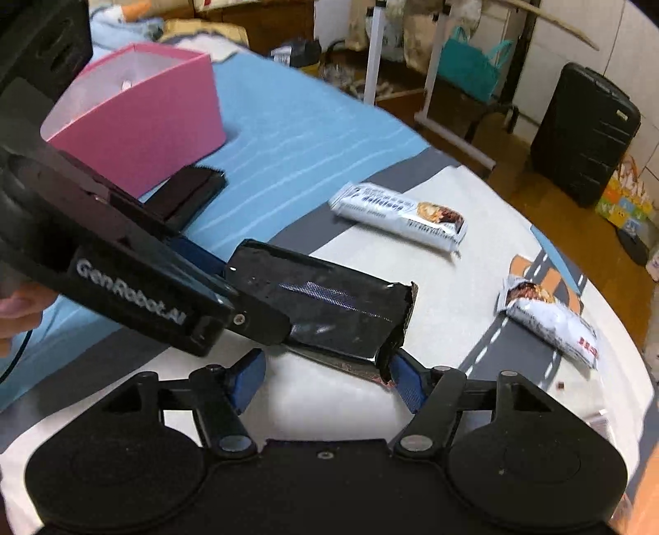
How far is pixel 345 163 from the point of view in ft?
0.892

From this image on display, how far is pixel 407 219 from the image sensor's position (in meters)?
0.202

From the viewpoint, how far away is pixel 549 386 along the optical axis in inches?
6.09

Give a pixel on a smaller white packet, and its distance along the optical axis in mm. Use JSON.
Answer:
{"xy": [548, 315], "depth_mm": 164}

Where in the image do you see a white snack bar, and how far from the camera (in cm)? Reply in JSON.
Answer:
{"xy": [402, 216], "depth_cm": 20.3}

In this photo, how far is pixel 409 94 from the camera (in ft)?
2.986

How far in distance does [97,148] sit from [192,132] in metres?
0.097

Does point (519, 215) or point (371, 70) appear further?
point (371, 70)

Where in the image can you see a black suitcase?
(585, 132)

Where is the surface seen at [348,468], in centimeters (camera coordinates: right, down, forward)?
(0.5, 3.4, 4.9)

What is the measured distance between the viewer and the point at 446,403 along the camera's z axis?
71mm

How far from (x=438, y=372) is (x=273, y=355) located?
4.05 inches

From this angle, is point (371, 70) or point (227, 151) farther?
point (371, 70)

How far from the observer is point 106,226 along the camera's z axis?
65 mm

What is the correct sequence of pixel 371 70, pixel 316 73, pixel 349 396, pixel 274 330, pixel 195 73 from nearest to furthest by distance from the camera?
pixel 274 330 → pixel 349 396 → pixel 195 73 → pixel 371 70 → pixel 316 73

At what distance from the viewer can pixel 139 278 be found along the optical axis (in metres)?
0.068

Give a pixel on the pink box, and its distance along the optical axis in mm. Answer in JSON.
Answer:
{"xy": [136, 124], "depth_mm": 200}

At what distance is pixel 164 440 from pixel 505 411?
0.079 m

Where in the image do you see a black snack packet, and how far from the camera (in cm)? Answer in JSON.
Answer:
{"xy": [325, 313], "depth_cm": 14.3}

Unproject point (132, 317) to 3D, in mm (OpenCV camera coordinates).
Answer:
(-50, 9, 68)

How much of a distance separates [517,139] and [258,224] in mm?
1484

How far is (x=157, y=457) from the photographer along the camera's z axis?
47mm
